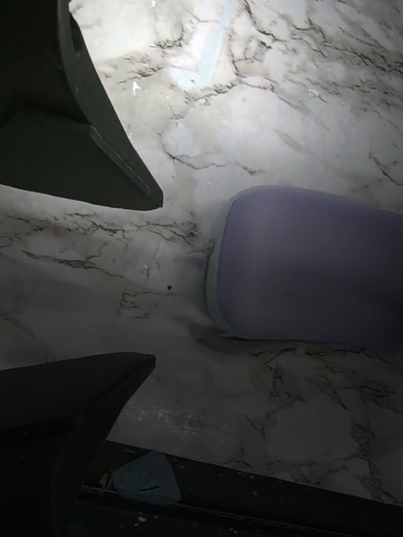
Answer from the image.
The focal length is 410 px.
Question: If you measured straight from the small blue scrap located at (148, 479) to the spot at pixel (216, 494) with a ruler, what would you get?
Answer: The distance from the small blue scrap located at (148, 479) to the spot at pixel (216, 494) is 39 mm.

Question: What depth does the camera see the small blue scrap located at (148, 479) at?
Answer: As far as I can tell, the small blue scrap located at (148, 479) is 205 mm from the camera.

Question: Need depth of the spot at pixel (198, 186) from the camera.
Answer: The z-distance from the camera to the spot at pixel (198, 186) is 218 mm.

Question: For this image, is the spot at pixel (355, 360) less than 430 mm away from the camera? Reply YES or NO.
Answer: YES

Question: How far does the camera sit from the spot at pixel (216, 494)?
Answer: The picture puts the spot at pixel (216, 494) at a depth of 213 mm.

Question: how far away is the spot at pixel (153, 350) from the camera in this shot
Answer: The camera depth at the spot at pixel (153, 350) is 206 mm.

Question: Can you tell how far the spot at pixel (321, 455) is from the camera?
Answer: In this image, the depth of the spot at pixel (321, 455) is roughly 229 mm.

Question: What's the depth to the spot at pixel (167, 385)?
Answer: In camera coordinates, the spot at pixel (167, 385) has a depth of 207 mm.

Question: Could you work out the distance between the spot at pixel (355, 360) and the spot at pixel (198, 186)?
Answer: A straight line from the spot at pixel (355, 360) to the spot at pixel (198, 186) would be 136 mm long.

